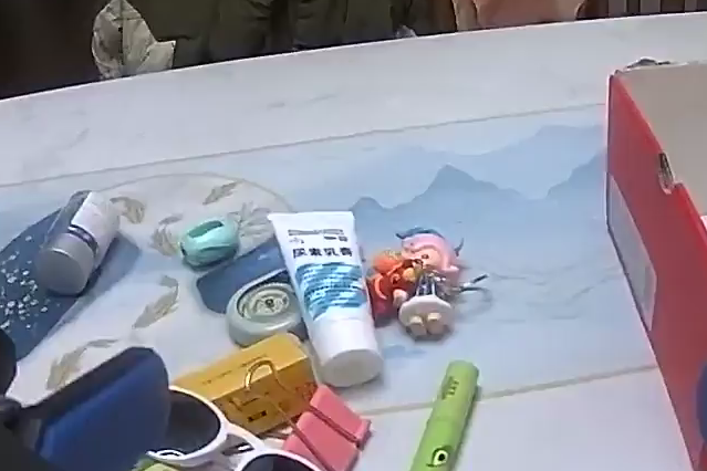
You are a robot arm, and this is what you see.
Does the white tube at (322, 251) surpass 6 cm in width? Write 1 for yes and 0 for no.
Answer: 0
